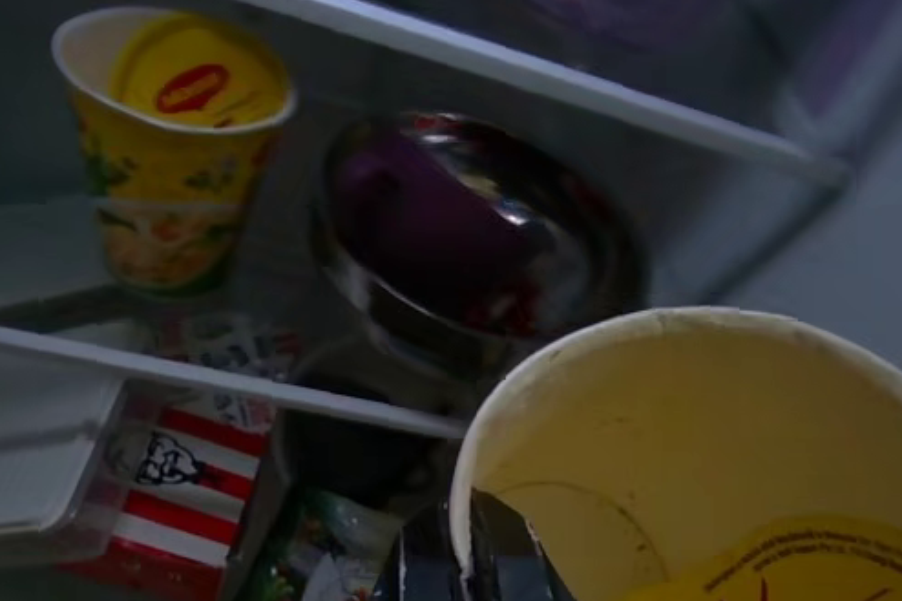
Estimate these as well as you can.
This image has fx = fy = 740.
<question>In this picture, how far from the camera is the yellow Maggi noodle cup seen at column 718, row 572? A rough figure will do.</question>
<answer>14 centimeters</answer>
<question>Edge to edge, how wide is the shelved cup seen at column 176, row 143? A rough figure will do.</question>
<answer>10 centimeters</answer>
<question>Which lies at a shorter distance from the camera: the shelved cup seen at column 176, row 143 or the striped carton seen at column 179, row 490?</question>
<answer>the shelved cup</answer>
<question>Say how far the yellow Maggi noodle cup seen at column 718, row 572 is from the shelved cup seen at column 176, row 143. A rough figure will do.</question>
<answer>27 centimeters</answer>
